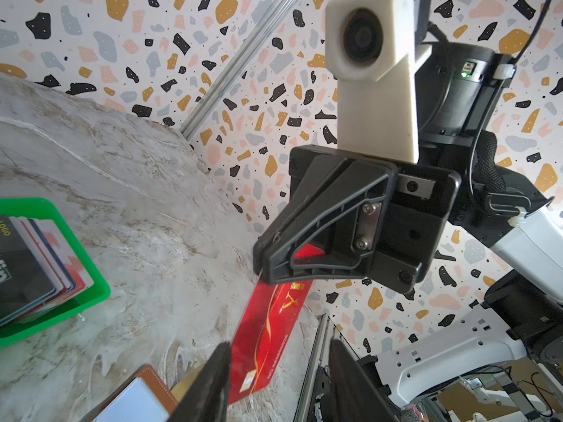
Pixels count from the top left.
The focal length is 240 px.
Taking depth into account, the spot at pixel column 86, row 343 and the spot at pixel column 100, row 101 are 52.6 centimeters apart.
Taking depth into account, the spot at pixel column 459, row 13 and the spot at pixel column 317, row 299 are 81.2 centimeters apart.
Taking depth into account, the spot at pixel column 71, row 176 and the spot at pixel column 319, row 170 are 40.5 centimeters apart.
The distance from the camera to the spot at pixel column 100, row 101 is 55.3 centimeters.
